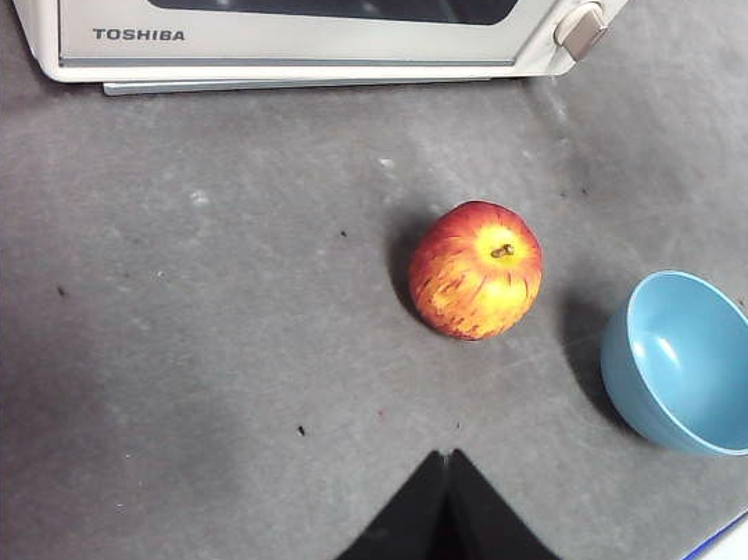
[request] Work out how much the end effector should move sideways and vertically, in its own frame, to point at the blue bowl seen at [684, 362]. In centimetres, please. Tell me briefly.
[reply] Go 16.5 centimeters right and 11.5 centimeters down.
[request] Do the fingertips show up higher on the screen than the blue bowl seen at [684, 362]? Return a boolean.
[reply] False.
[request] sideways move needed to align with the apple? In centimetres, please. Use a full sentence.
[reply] The left/right displacement of the apple relative to the tool tip is 1.4 centimeters right.
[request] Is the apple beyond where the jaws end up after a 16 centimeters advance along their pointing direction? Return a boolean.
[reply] True
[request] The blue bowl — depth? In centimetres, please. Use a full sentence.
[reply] Looking through the camera, the blue bowl is about 44.3 centimeters away.
